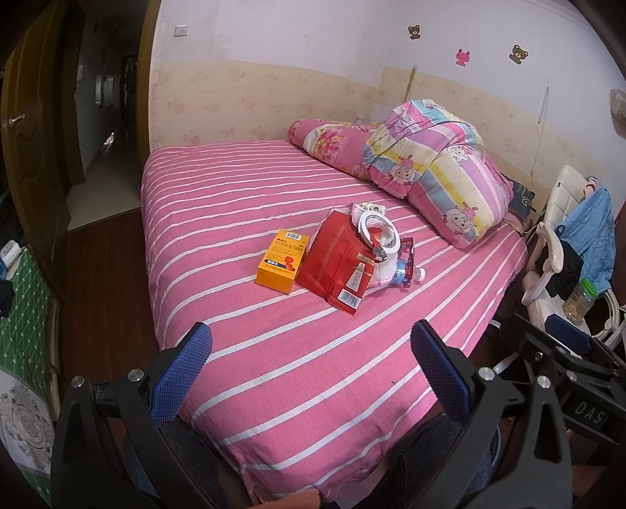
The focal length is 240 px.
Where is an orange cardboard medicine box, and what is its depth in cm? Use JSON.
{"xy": [283, 260], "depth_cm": 47.1}
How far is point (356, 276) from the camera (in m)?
0.44
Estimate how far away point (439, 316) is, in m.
0.48
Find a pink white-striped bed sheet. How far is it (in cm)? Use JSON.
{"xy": [243, 219], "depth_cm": 63.5}
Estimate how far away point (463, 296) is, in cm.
55.3
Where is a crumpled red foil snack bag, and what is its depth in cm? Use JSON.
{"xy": [339, 261], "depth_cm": 45.0}
